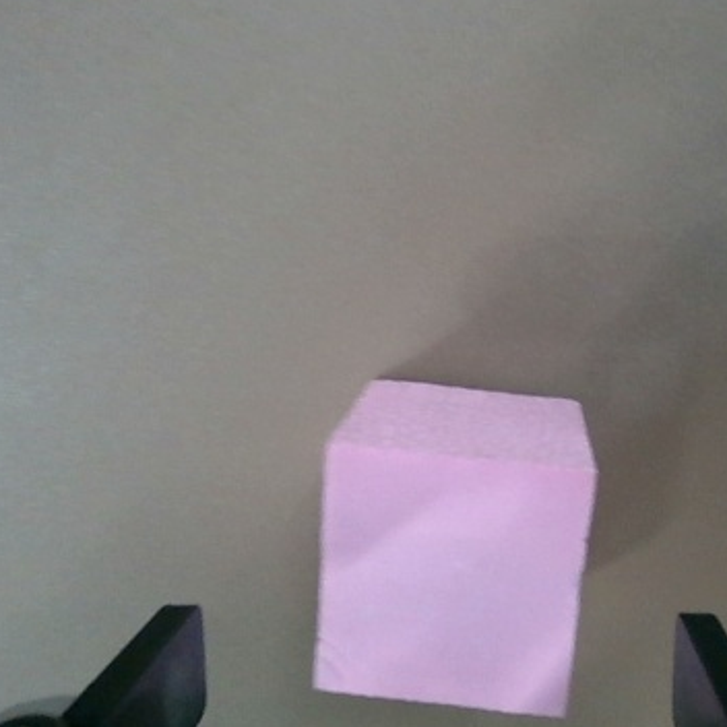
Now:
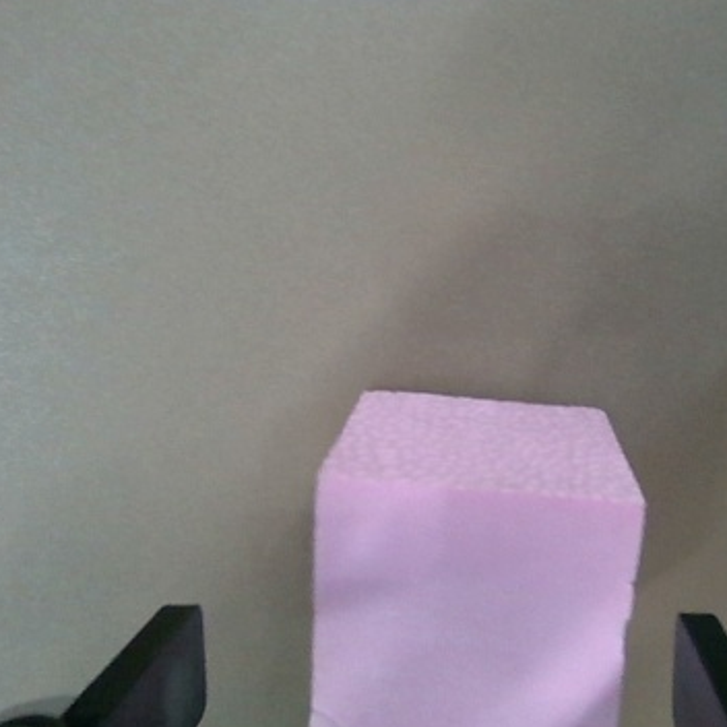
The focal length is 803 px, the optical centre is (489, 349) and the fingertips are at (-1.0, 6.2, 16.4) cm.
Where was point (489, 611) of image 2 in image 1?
[466, 559]
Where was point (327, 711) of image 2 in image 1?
[331, 640]
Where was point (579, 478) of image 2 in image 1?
[544, 452]
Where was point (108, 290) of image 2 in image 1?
[159, 288]
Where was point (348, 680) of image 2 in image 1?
[348, 615]
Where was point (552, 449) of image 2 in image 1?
[526, 429]
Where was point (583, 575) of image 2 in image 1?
[543, 530]
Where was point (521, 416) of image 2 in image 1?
[505, 403]
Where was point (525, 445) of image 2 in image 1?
[504, 425]
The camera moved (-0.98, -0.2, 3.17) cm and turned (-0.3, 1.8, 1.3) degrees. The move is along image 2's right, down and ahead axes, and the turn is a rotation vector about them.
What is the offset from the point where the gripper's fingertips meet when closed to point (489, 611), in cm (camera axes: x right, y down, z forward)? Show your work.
In image 1: (466, 559)
Lens distortion: small
Without the rotation = (466, 559) rotated by (0.3, -1.8, -1.3) degrees = (445, 556)
Disparity in y = 556 - 611 = -55 px
Pixels from centre = 556 - 349 = 207 px
Depth = (focal length * move down - pixels from centre * move ahead) / disparity = (803 * (-0.2) - 207 * 3.17) / (-55) = (-160.6 - 656.19) / (-55) = -816.79 / (-55) = 14.9 cm
Right of the camera = (x - centre x) * depth / focal length = (489 - 489) * 14.9 / 803 = 0.0 cm
Down from the camera = (y - centre y) * depth / focal length = (611 - 349) * 14.9 / 803 = 4.9 cm
From the fingertips = (right, down, depth) - fingertips = (0.0, 4.9, 14.9) - (-1.0, 6.2, 16.4) = (1.0, -1.3, -1.5) cm
Between the fingers? maybe
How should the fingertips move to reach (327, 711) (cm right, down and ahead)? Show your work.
In image 1: (331, 640)
Lens distortion: small
Without the rotation = (331, 640) rotated by (0.3, -1.8, -1.3) degrees = (312, 641)
Disparity in y = 641 - 711 = -70 px
Pixels from centre = 641 - 349 = 292 px
Depth = (focal length * move down - pixels from centre * move ahead) / disparity = (803 * (-0.2) - 292 * 3.17) / (-70) = (-160.6 - 925.64) / (-70) = -1086.24 / (-70) = 15.5 cm
Right of the camera = (x - centre x) * depth / focal length = (327 - 489) * 15.5 / 803 = -3.1 cm
Down from the camera = (y - centre y) * depth / focal length = (711 - 349) * 15.5 / 803 = 7.0 cm
From the fingertips = (right, down, depth) - fingertips = (-3.1, 7.0, 15.5) - (-1.0, 6.2, 16.4) = (-2.1, 0.8, -0.9) cm
Between the fingers? maybe
